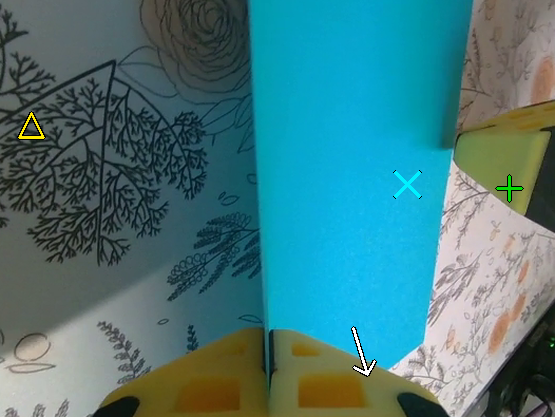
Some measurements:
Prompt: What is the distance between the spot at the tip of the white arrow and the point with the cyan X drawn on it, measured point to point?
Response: roughly 5 inches

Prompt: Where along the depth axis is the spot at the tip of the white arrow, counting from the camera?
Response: roughly 3 inches

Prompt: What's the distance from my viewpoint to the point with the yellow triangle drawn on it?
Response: roughly 3 inches

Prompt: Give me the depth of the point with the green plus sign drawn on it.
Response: roughly 7 inches

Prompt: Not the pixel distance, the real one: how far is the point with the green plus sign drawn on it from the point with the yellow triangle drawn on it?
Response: roughly 7 inches

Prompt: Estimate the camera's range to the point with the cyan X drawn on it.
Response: roughly 7 inches

